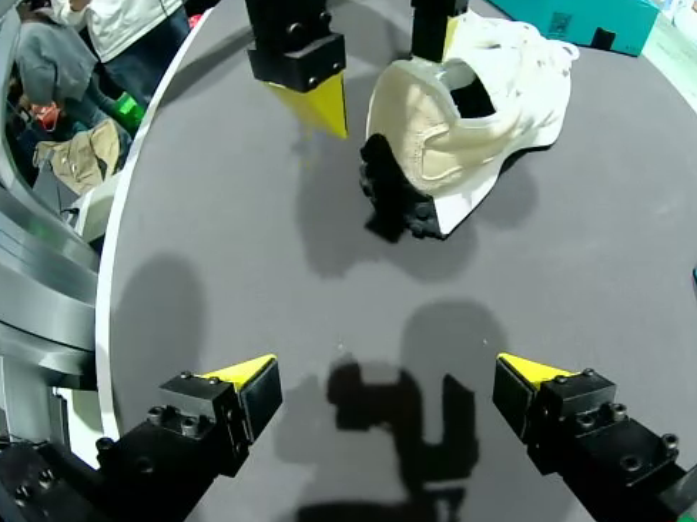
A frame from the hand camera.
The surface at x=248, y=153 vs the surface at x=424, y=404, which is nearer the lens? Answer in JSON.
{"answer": "surface at x=424, y=404"}
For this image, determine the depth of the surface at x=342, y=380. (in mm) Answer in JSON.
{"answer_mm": 194}
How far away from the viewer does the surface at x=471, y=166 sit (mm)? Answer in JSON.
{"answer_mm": 176}
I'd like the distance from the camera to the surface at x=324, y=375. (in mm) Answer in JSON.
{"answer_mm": 197}
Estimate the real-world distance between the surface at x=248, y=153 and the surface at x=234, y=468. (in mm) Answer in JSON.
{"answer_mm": 285}
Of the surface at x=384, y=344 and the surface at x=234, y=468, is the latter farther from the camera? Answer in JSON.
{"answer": false}
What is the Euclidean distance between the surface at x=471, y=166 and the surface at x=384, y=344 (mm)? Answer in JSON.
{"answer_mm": 132}
